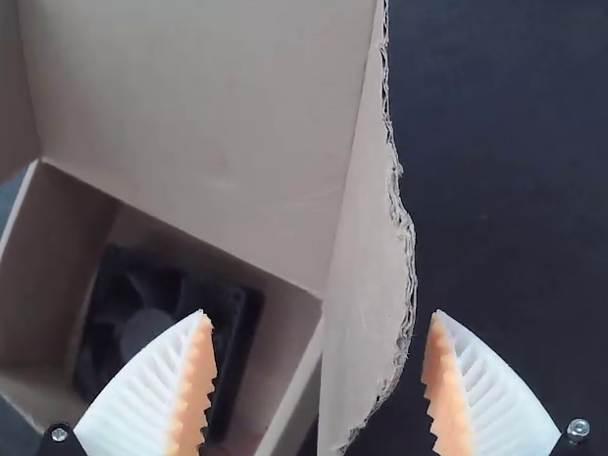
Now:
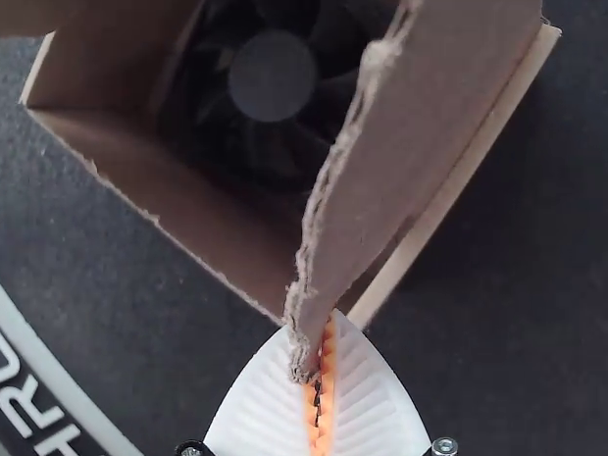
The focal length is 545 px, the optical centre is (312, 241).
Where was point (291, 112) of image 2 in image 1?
hidden
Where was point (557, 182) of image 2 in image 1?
[391, 405]
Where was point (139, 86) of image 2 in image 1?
[57, 344]
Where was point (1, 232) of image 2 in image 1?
out of view
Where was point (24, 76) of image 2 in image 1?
out of view
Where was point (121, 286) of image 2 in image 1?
out of view
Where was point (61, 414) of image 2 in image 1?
out of view
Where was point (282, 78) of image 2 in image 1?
hidden
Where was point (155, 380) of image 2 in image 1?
out of view
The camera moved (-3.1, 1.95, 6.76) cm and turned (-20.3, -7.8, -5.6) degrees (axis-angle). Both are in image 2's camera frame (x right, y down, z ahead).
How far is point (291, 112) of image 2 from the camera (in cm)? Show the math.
In image 1: hidden, so can't triangulate
Depth by eye ≈ 22.0 cm
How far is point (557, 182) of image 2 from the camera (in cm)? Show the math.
In image 1: (391, 405)
Lens distortion: too large to triangulate
Depth by eye ≈ 21.5 cm
